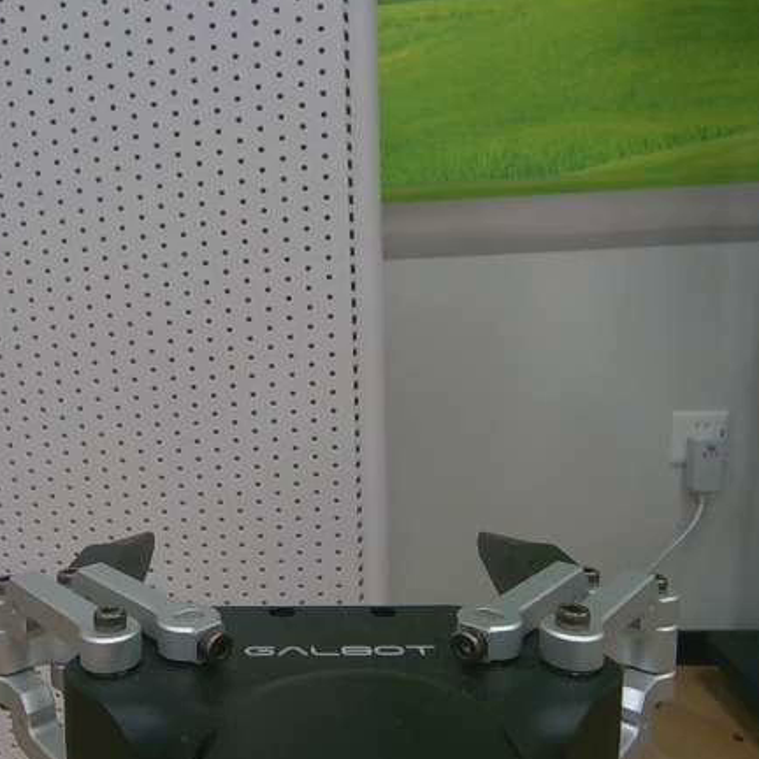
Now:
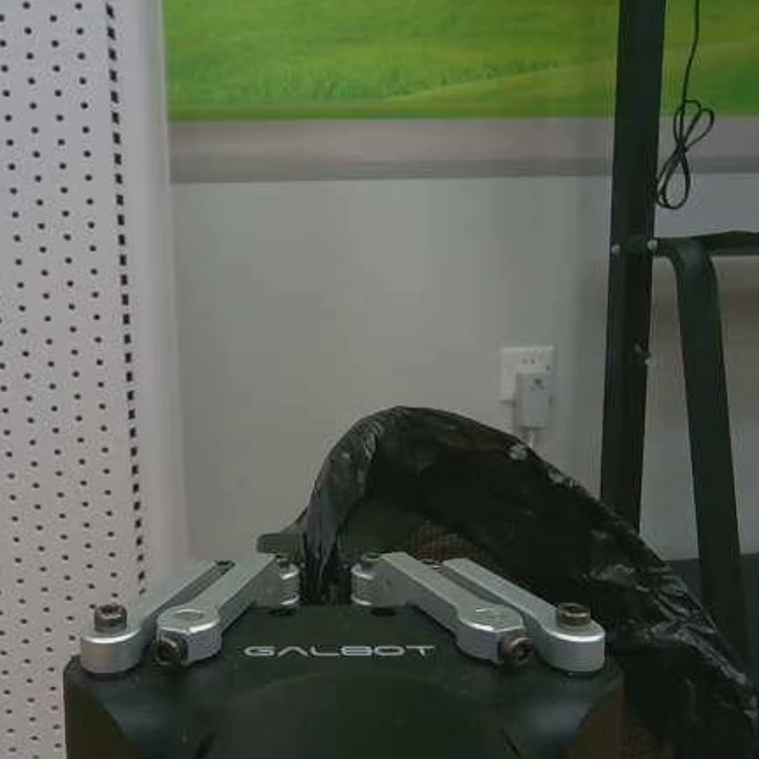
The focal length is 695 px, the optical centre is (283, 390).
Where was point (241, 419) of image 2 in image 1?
[412, 473]
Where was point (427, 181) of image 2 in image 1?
[601, 252]
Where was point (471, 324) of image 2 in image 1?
[642, 389]
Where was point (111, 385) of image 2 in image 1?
[340, 509]
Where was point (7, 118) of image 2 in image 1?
[263, 295]
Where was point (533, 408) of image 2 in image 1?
[704, 473]
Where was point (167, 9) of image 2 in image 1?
hidden
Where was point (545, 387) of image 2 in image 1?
[719, 453]
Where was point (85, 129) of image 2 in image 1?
[326, 303]
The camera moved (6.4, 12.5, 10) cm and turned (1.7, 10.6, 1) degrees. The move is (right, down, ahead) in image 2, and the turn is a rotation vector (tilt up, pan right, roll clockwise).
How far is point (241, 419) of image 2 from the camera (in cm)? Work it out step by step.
Same point in image 1: (412, 473)
Lens distortion: small
With the camera's turn undone = (412, 473) rotated by (-1.7, -10.6, -1) degrees = (284, 491)
Parallax in y = 491 - 419 = 72 px
Pixels from centre = 491 - 390 = 101 px
Depth = (focal length * move down - pixels from centre * move ahead) / parallax = (695 * 12.5 - 101 * 10) / 72 = (8687.5 - 1010) / 72 = 7677.5 / 72 = 106.6 cm
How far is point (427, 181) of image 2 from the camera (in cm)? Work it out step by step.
Same point in image 1: (601, 252)
Lens distortion: small
With the camera's turn undone = (601, 252) rotated by (-1.7, -10.6, -1) degrees = (453, 277)
Parallax in y = 277 - 181 = 96 px
Pixels from centre = 277 - 390 = -113 px
Depth = (focal length * move down - pixels from centre * move ahead) / parallax = (695 * 12.5 - (-113) * 10) / 96 = (8687.5 - (-1130)) / 96 = 9817.5 / 96 = 102.3 cm
